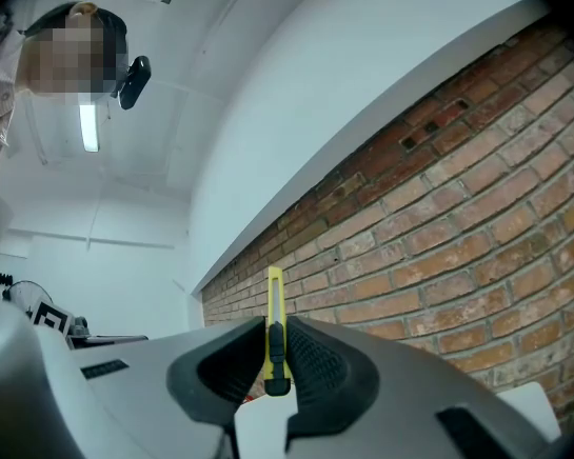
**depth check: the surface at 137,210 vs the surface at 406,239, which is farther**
The surface at 137,210

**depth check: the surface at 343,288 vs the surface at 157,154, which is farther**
The surface at 157,154

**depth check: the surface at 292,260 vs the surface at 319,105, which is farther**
The surface at 292,260

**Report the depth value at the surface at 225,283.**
Roughly 114.6 centimetres

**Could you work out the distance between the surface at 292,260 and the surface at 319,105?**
Roughly 53.5 centimetres

